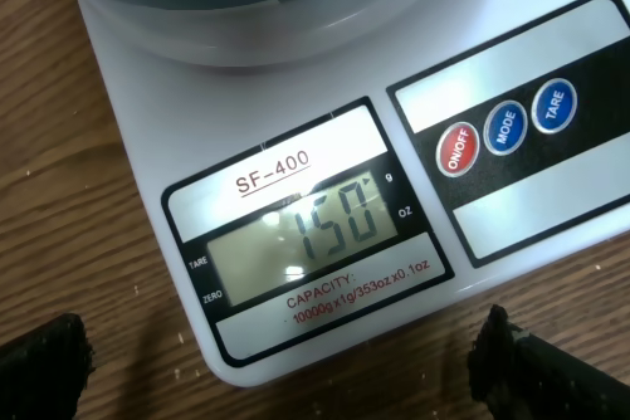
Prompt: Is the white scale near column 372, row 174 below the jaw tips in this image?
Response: no

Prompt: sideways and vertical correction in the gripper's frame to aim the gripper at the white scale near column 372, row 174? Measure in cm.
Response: 2.4 right / 2.7 up

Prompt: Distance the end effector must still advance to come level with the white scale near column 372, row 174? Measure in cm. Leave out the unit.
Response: 3.5

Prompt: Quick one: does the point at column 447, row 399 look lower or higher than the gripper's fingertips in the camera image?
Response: lower

